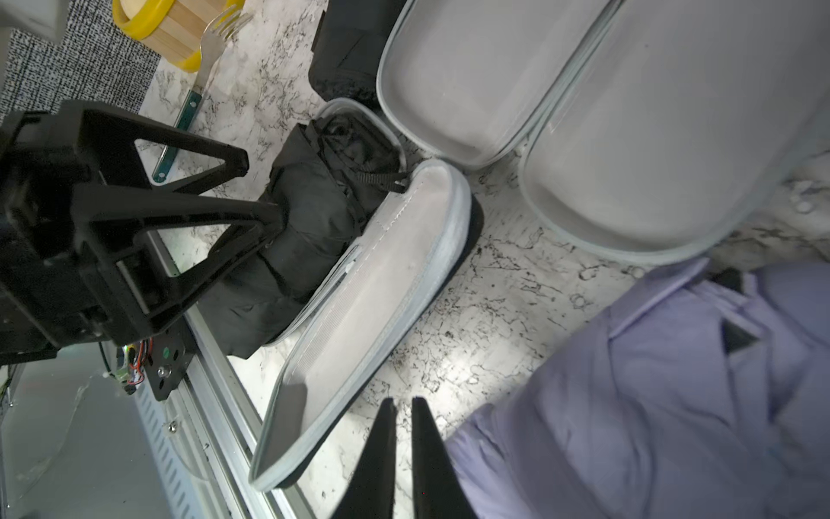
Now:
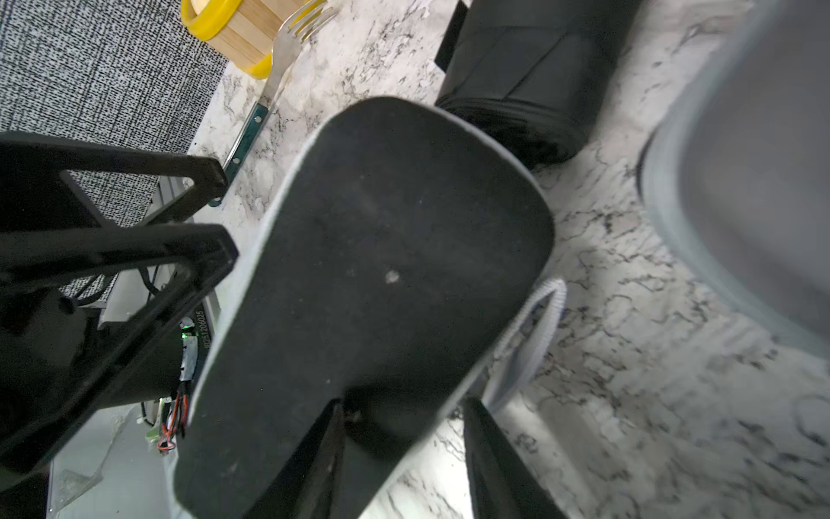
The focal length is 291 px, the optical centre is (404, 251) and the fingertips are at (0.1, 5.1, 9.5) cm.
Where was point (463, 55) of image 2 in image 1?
[320, 44]
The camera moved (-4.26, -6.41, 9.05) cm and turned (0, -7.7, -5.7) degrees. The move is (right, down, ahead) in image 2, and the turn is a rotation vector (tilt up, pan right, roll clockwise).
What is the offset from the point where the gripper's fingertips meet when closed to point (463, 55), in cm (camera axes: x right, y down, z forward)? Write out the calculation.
Match in image 1: (320, 44)
Lens distortion: small
Corrected for the turn = (320, 44) rotated by (0, 7.7, 5.7) degrees = (381, 44)
Disparity in x = 381 - 463 = -82 px
Pixels from centre = 381 - 404 = -23 px
Depth = (focal length × move right - pixels from centre × move ahead) / disparity = (291 × (-4.26) - (-23) × 9.05) / (-82) = (-1239.66 - (-208.15)) / (-82) = -1031.51 / (-82) = 12.6 cm
Right of the camera ≈ 2.6 cm
Down from the camera ≈ -7.9 cm
From the fingertips = (right, down, depth) - fingertips = (2.6, -7.9, 12.6) - (0.1, 5.1, 9.5) = (2.5, -13.0, 3.1) cm
Is that point where the fingertips would close? no
